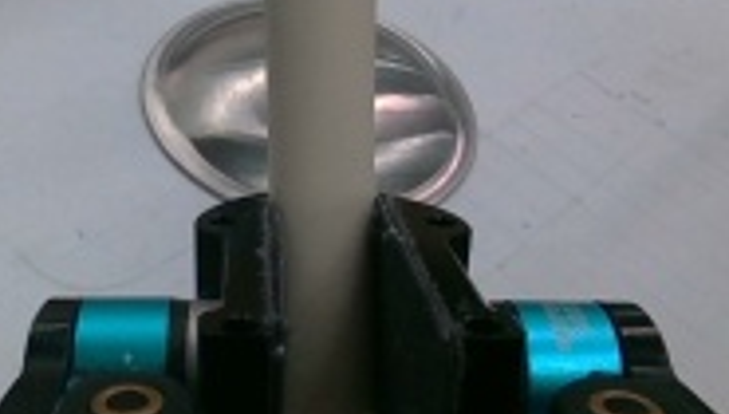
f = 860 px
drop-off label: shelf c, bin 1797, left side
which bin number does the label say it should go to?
bin 1797
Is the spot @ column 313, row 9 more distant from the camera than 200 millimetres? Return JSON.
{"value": false}
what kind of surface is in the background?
it's a pale grey surface with some faint marks on it.
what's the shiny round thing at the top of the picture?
a silvery metal dish or lid
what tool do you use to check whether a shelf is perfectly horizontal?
a spirit level
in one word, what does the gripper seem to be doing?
holding
